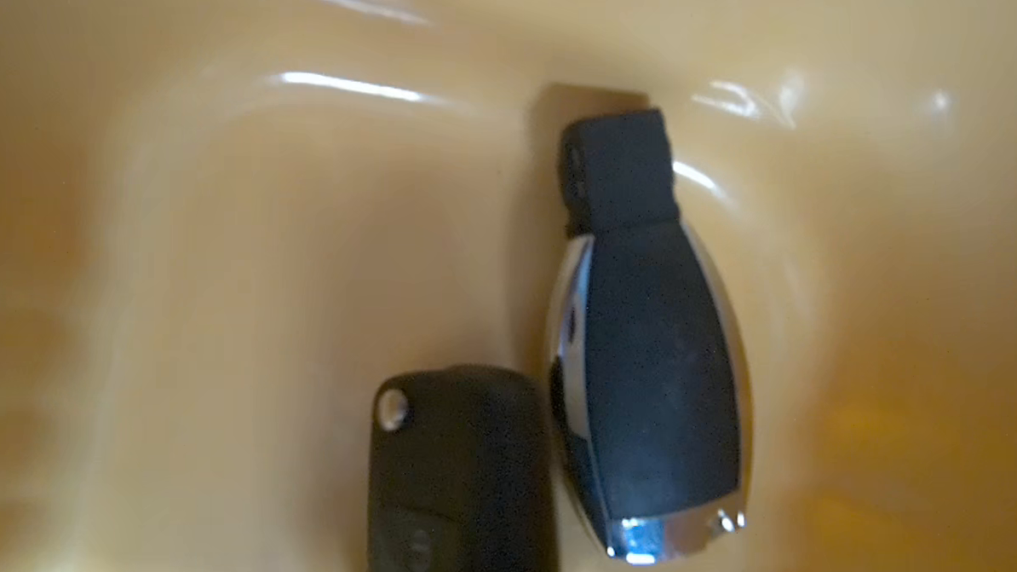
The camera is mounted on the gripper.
Seen by the camera, which item is not farther left, the chrome-edged car key seen at (651, 382) or the black flip car key seen at (460, 568)?
the chrome-edged car key
If the photo were cut along a vertical line running between the black flip car key seen at (460, 568) and the chrome-edged car key seen at (651, 382), which piece would hold the black flip car key seen at (460, 568), the left or right one?
left
